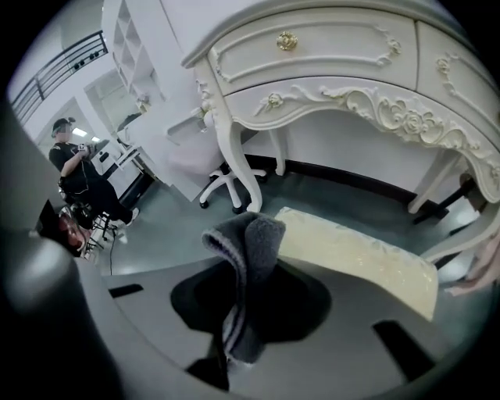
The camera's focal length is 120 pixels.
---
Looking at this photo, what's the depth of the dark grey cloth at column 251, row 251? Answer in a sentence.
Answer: The camera sees the dark grey cloth at column 251, row 251 at a depth of 7.8 cm.
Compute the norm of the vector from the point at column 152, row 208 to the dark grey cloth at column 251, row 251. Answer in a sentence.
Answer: The point at column 152, row 208 and the dark grey cloth at column 251, row 251 are 163.7 cm apart.
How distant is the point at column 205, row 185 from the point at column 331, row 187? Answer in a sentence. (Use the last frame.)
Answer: The point at column 205, row 185 lies at a distance from the point at column 331, row 187 of about 101.3 cm.
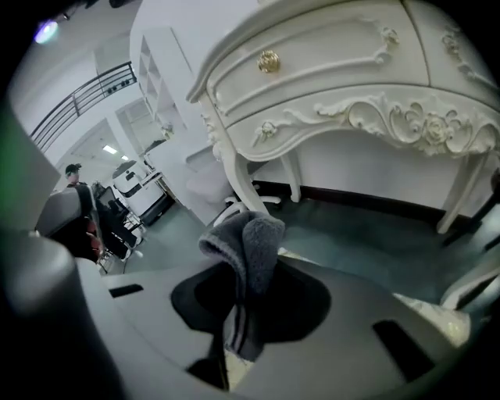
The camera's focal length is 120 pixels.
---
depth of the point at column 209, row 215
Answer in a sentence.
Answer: The point at column 209, row 215 lies at roughly 101.3 cm from the camera.
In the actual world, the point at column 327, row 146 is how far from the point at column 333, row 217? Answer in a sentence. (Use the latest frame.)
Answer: The 3D distance between the point at column 327, row 146 and the point at column 333, row 217 comes to 40.8 cm.
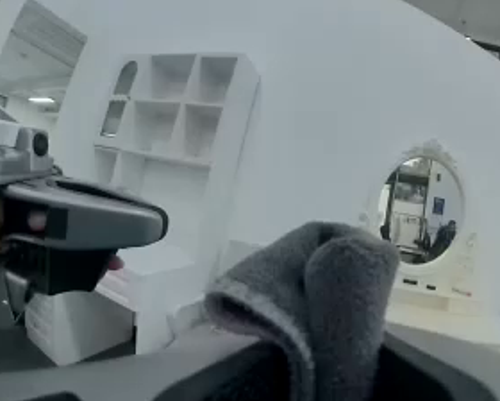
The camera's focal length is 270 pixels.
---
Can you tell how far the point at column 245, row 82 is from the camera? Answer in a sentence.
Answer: From where the picture was taken, the point at column 245, row 82 is about 150.2 cm away.
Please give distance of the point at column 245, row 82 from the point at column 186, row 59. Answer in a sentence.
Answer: The vector from the point at column 245, row 82 to the point at column 186, row 59 has a length of 43.0 cm.
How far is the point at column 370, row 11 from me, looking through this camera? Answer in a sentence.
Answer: From the viewpoint of this photo, the point at column 370, row 11 is 136.4 cm away.
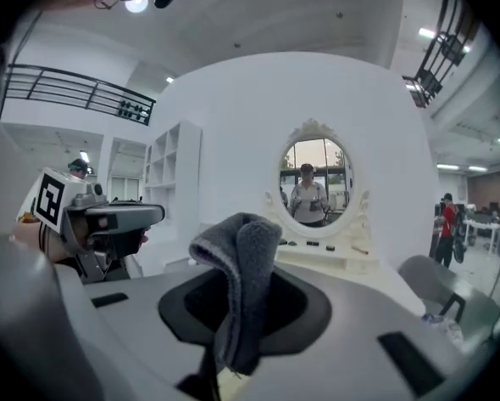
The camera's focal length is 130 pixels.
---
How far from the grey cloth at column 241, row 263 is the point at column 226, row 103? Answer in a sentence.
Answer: Going straight from the point at column 226, row 103 to the grey cloth at column 241, row 263 covers 141.1 cm.
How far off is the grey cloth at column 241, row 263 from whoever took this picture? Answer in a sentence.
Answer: By my estimate, the grey cloth at column 241, row 263 is 7.9 cm from the camera.
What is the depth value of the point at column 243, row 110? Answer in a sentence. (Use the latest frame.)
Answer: The estimated depth of the point at column 243, row 110 from the camera is 95.6 cm.
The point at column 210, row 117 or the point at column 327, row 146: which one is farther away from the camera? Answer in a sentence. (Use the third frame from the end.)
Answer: Of the point at column 210, row 117 and the point at column 327, row 146, the more distant from the viewpoint is the point at column 327, row 146.
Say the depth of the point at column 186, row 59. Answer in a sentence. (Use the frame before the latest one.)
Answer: The point at column 186, row 59 lies at roughly 159.9 cm from the camera.
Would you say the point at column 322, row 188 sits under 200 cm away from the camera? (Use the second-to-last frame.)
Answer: yes
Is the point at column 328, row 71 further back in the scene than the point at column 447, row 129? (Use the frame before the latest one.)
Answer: yes
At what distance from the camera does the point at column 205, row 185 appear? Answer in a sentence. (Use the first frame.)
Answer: The image puts the point at column 205, row 185 at a depth of 103.5 cm.
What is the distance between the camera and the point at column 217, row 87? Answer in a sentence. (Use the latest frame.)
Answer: The point at column 217, row 87 appears at a camera distance of 113.9 cm.
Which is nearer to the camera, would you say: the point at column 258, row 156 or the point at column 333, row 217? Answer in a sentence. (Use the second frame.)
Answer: Of the point at column 258, row 156 and the point at column 333, row 217, nearest the camera position is the point at column 258, row 156.
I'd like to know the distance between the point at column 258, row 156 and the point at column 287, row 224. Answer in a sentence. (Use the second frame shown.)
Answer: distance from the point at column 258, row 156 to the point at column 287, row 224 is roughly 58.4 cm
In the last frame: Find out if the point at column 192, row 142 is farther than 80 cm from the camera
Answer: yes
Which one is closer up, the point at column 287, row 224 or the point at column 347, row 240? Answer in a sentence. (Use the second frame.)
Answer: Of the point at column 287, row 224 and the point at column 347, row 240, the shallower in depth is the point at column 347, row 240.
